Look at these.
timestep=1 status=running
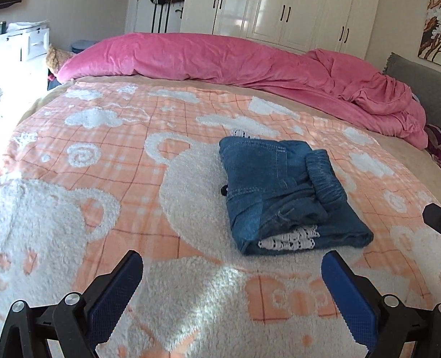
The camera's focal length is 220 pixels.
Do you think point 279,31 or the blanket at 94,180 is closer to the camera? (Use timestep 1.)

the blanket at 94,180

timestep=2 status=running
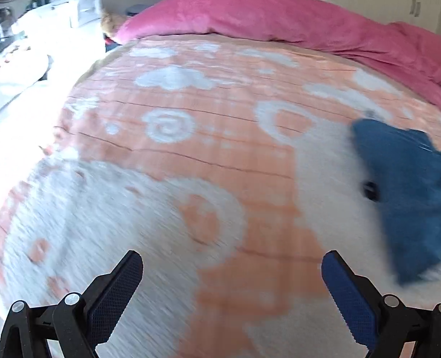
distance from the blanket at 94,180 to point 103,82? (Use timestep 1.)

roughly 23.1 inches

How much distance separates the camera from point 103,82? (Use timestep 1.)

roughly 26.1 inches

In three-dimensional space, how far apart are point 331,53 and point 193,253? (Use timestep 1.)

roughly 45.0 inches

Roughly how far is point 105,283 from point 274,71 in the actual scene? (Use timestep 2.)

roughly 17.2 inches

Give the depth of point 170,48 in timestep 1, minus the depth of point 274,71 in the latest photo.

13.4 inches

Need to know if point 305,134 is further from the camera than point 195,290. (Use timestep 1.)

yes

